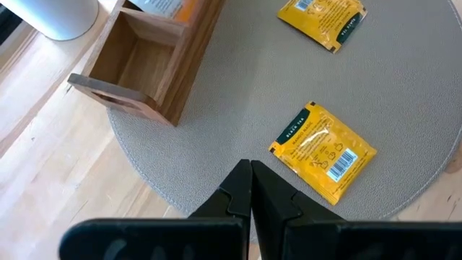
<question>Looking at the yellow sachet, how wide is it? Report lengths in m.</question>
<answer>0.076</answer>
<question>The yellow sachet is how far from the camera? Report lengths in m.</question>
<answer>0.218</answer>
